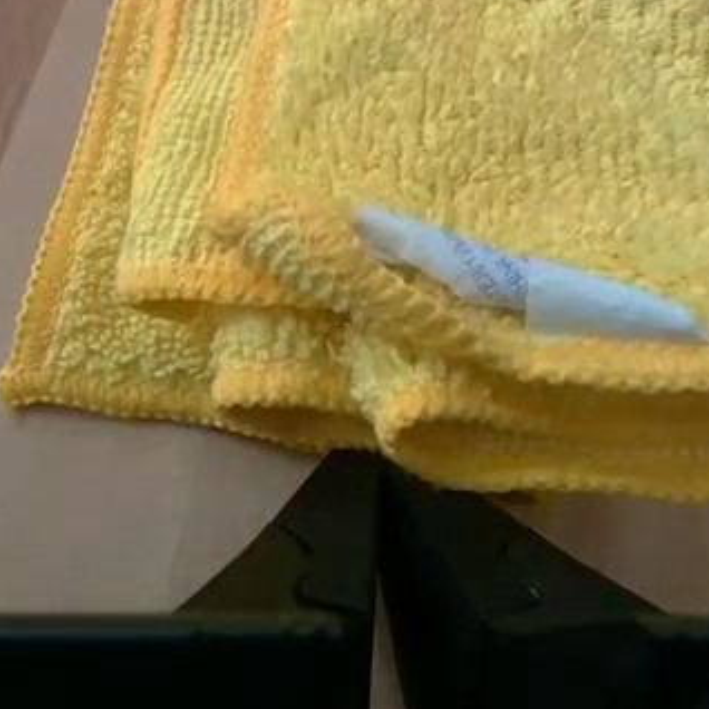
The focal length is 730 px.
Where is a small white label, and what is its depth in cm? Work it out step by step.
Pixel: (527, 288)
Edge pixels: (363, 238), (688, 341)
Apparent size = √((688 − 363)² + (341 − 238)²) = 341 px
True size ≈ 3.3 cm
Depth = focal length × true size / apparent size = 730 × 3.3 / 341 = 7.1 cm
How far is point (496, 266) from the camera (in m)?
0.07
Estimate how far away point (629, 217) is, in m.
0.08
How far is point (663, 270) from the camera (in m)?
0.07
